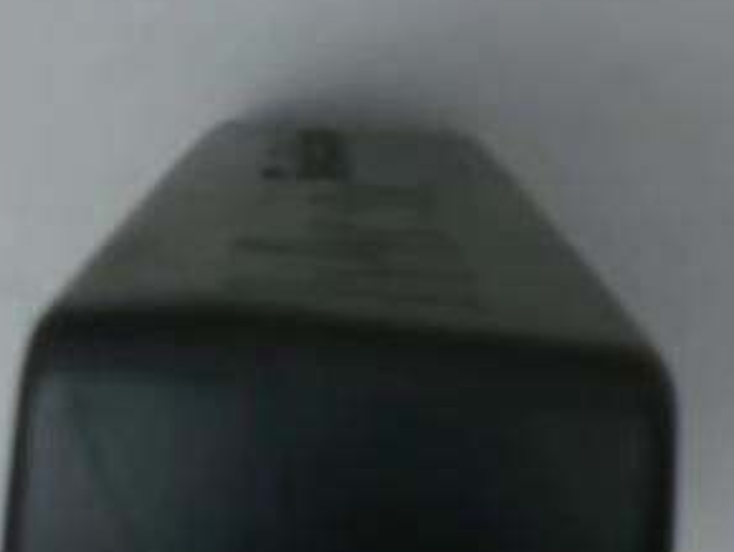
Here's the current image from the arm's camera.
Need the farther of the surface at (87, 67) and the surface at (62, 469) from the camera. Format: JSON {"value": "surface at (87, 67)"}
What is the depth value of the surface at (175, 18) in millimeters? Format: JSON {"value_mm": 178}
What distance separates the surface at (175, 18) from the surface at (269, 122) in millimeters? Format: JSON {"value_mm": 16}
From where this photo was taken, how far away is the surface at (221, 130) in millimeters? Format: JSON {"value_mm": 177}
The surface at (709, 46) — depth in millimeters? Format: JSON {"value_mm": 182}
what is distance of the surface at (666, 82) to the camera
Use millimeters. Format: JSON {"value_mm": 183}
